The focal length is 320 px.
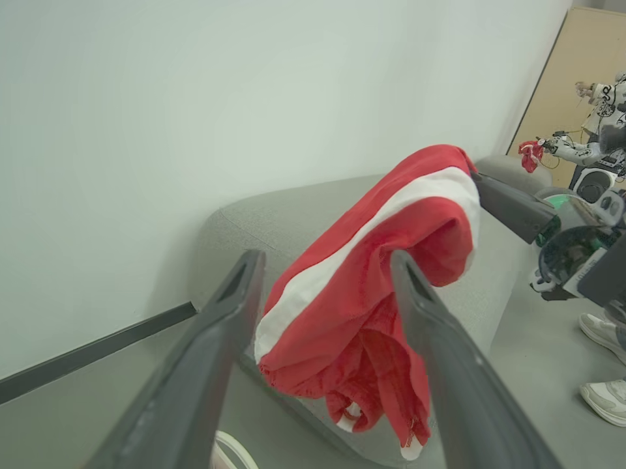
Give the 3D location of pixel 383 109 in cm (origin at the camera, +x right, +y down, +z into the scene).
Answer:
(22.2, -39.4, 101.2)

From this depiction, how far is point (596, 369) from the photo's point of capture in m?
0.98

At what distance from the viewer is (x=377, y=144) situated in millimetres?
1094

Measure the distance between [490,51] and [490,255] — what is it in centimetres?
125.1

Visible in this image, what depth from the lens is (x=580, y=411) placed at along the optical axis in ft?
2.61

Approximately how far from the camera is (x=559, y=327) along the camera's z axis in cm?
117.6

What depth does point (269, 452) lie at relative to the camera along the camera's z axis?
0.56 metres

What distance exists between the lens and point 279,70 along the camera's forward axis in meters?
0.66

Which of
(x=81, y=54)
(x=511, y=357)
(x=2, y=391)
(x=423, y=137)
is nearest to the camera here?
(x=81, y=54)

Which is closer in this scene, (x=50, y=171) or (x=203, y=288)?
(x=50, y=171)

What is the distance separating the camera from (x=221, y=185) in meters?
0.69

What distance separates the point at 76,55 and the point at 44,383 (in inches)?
21.96

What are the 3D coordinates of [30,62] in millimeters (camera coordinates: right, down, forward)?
(-345, -211, 390)

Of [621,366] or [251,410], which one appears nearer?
[251,410]

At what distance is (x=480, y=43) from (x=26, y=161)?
160.6cm

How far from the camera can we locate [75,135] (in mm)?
459

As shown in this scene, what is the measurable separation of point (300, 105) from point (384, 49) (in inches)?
13.14
